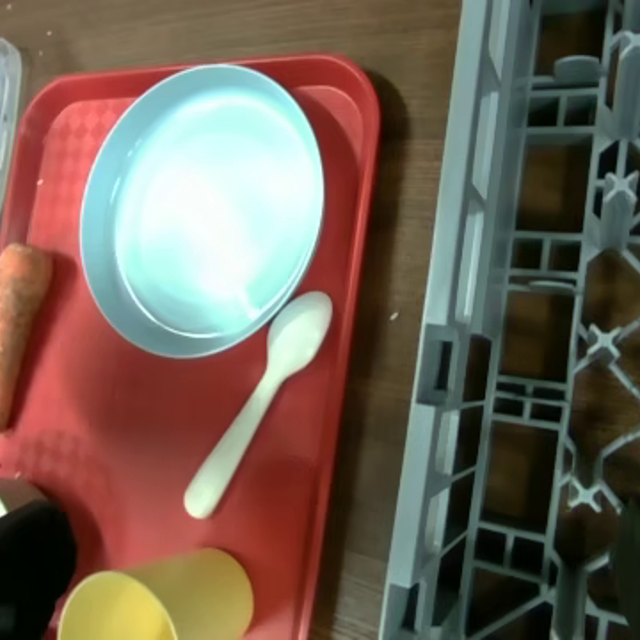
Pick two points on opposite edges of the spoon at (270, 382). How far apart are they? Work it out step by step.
Physical span ≈ 15.4 cm
Edge pixels: (201, 519), (317, 292)
Span in pixels = √((317 − 201)² + (519 − 292)²) = 255 px
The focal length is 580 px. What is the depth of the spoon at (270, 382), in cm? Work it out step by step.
Distance from the camera = focal length × physical span / span in pixels = 580 × 15.4 / 255 = 35.0 cm
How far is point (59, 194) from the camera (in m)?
0.436
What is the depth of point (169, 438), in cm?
37.3
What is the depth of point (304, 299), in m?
0.334
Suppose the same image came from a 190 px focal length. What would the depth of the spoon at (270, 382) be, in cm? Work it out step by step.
Distance from the camera = focal length × physical span / span in pixels = 190 × 15.4 / 255 = 11.5 cm
